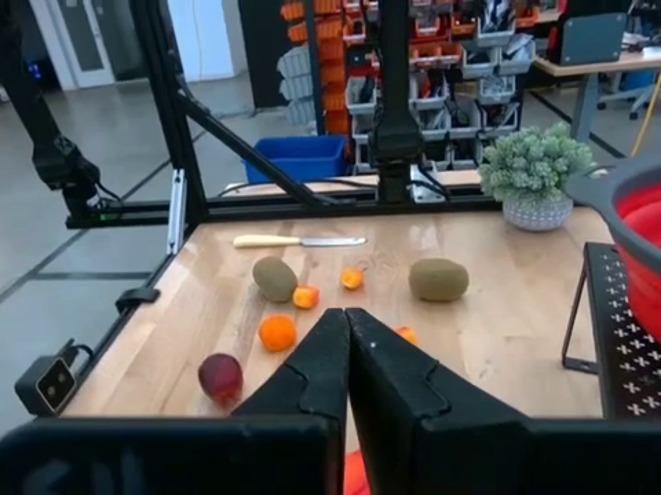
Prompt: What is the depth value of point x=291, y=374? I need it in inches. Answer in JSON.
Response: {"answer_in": 2.7}

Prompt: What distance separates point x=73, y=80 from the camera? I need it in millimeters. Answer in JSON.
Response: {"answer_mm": 5549}

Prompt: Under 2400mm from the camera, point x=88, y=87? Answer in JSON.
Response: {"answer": false}

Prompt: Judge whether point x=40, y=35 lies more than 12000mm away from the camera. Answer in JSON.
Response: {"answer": false}

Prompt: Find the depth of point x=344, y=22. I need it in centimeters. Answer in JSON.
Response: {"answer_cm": 237.7}

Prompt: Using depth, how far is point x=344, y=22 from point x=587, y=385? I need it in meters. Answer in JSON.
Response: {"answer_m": 2.363}

